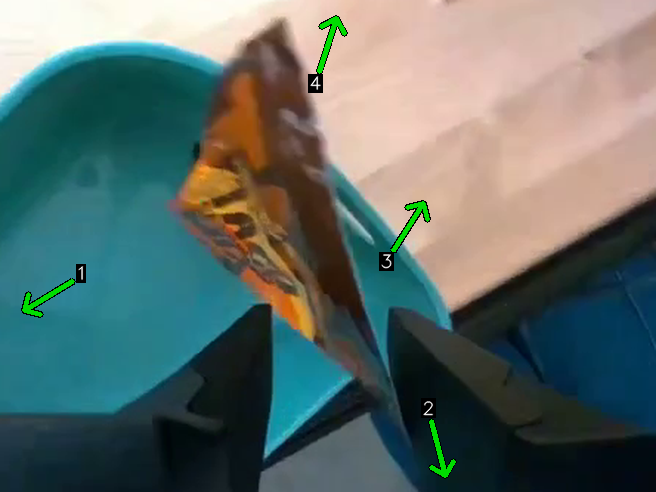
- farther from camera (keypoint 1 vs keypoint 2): keypoint 1
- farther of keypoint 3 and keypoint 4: keypoint 3
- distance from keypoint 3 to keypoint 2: 164 millimeters
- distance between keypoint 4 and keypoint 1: 170 millimeters
